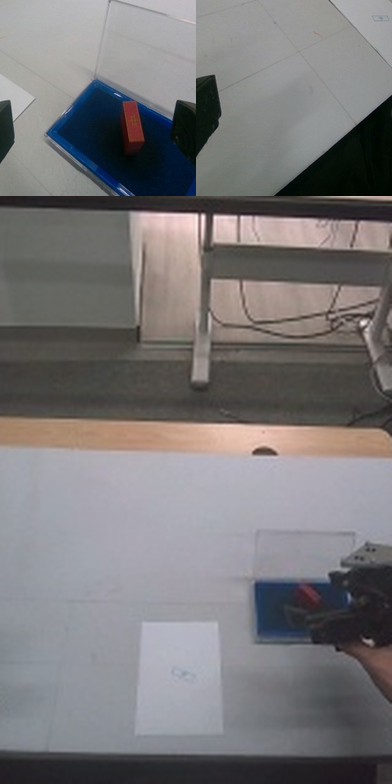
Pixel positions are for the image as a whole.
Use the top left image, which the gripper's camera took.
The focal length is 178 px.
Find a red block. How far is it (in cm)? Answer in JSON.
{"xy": [132, 127], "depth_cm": 12.4}
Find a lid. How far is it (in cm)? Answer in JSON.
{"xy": [164, 69], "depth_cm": 21.4}
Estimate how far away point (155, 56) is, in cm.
22.7
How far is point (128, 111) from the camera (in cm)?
13.1
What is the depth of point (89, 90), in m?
0.197
